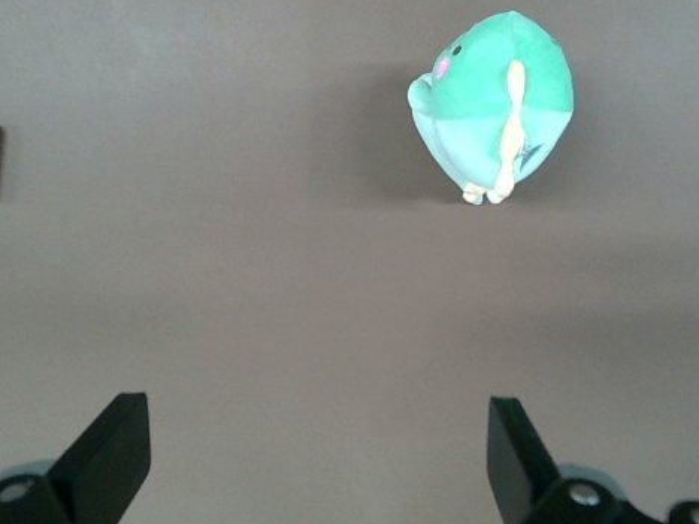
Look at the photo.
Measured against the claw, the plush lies right.
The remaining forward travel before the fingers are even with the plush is 9.9 inches.
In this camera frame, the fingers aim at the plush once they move up.
